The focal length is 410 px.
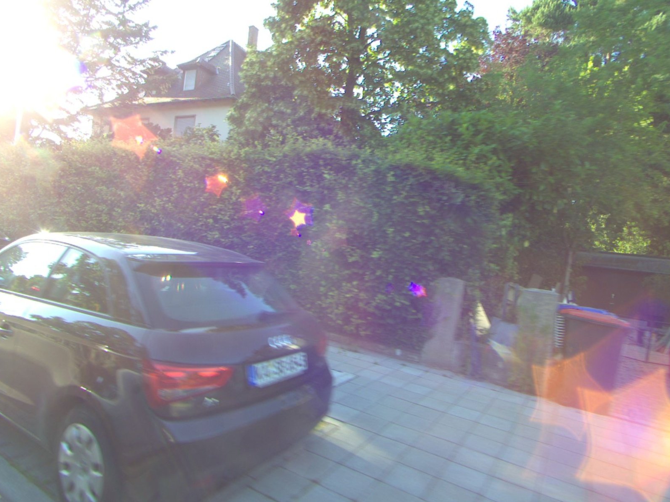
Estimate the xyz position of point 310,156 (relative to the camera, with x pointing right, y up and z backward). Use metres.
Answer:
(-0.38, 1.45, -6.60)

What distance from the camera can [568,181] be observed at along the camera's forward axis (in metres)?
6.63

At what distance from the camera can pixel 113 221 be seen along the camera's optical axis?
9.13m

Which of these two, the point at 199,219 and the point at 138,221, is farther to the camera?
the point at 138,221

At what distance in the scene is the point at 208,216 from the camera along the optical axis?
760cm

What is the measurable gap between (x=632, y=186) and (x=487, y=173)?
3.67m

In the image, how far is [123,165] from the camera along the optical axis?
878cm

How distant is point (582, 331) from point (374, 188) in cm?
311

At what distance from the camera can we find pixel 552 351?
489 centimetres

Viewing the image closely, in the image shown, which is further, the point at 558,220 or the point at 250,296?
the point at 558,220

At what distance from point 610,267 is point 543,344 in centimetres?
1832

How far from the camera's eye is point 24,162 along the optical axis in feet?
38.5

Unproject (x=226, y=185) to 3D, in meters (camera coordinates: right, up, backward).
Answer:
(-1.93, 1.13, -7.42)

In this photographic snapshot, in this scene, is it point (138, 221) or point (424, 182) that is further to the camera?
point (138, 221)

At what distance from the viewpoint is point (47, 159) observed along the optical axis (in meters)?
11.0

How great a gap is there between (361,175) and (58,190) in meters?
8.39

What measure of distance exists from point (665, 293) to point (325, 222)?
54.3 ft

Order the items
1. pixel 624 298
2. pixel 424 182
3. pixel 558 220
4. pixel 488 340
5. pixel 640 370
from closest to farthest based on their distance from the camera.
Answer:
pixel 488 340 < pixel 424 182 < pixel 640 370 < pixel 558 220 < pixel 624 298

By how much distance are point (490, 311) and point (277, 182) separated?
4.66m

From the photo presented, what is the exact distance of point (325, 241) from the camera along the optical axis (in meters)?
6.22

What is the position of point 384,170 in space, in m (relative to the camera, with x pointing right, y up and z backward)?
(0.71, 1.09, -5.87)

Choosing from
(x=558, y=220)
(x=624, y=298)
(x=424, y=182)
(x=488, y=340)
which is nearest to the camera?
(x=488, y=340)

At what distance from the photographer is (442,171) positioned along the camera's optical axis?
18.6 ft
